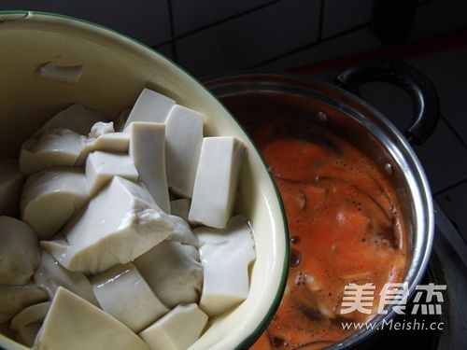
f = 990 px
depth to the black pot handle seen at (403, 82): 826mm
point (302, 168) z distance from camera: 854mm
Euclidean the black pot handle seen at (403, 82)–point (311, 178): 112mm
point (394, 157) camera depth: 825mm
range to point (307, 299): 787mm
distance between point (307, 299) and point (394, 157): 141mm
